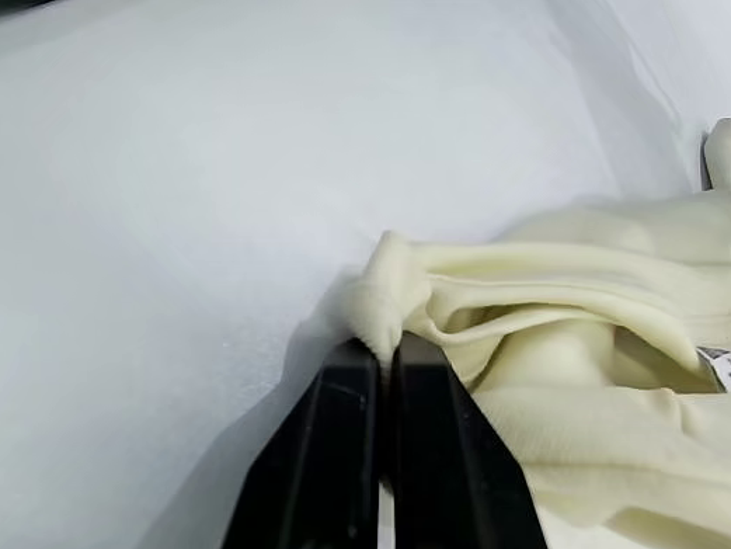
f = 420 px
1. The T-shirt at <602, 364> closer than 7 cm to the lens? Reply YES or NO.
NO
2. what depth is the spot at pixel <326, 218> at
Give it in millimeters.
112 mm
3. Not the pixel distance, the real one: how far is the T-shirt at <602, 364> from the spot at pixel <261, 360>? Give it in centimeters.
8.6 cm
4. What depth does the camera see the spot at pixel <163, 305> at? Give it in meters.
0.089 m
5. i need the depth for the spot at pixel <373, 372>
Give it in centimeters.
7.6 cm
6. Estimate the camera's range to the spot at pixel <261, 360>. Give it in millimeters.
93 mm
